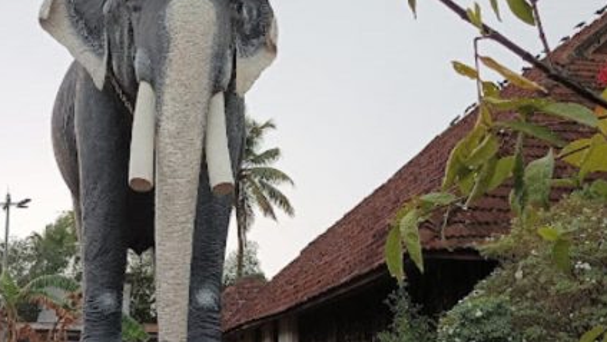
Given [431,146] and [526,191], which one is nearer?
[526,191]

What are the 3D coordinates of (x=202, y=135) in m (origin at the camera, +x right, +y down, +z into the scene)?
(-0.29, -0.10, 2.82)

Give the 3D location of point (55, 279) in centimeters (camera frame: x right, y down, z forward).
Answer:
(-454, 199, 1806)

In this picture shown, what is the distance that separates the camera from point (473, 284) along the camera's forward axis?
9313 mm

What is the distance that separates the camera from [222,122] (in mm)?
2890

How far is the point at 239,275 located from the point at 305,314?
50.0 feet

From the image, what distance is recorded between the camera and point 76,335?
1967cm

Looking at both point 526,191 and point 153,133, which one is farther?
point 153,133

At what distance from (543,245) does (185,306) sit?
4.93 metres

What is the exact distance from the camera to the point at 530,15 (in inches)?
48.3

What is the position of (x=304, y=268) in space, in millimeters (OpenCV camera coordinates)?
(3, 1492, 15420)

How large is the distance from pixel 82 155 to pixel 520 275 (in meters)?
4.95

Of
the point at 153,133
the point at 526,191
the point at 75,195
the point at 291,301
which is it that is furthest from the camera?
the point at 291,301

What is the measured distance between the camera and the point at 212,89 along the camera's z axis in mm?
2881

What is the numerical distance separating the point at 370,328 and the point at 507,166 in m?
9.88

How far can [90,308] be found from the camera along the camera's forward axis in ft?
10.4

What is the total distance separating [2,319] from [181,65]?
12.1 metres

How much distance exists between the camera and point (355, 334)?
1145 centimetres

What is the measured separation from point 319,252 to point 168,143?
504 inches

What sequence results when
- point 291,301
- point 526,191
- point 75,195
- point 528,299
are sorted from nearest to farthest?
point 526,191, point 75,195, point 528,299, point 291,301

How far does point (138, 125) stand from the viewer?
2.81 meters

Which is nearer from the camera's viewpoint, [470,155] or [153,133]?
[470,155]

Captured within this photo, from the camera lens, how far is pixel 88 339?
310cm
